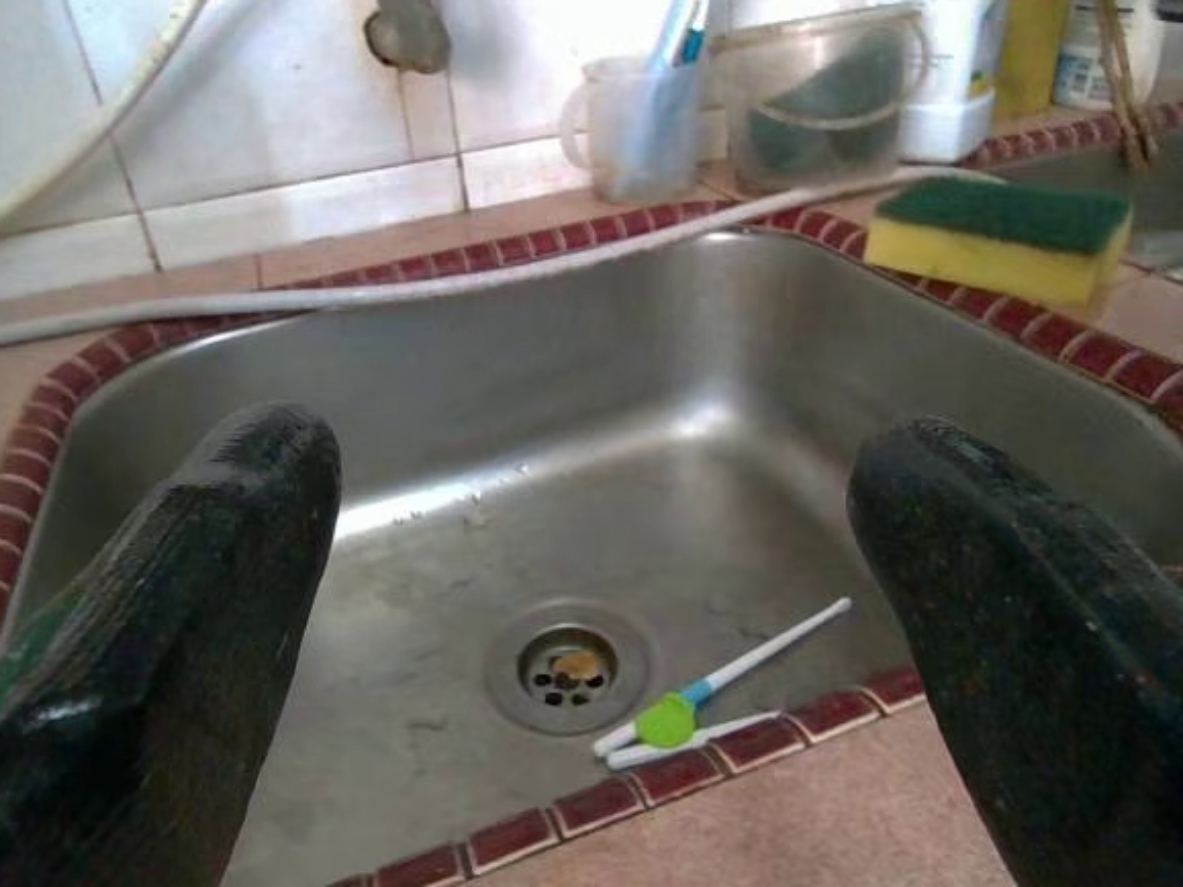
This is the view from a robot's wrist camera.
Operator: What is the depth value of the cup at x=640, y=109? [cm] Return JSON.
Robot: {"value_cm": 48.1}
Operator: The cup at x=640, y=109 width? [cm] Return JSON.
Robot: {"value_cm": 8.8}
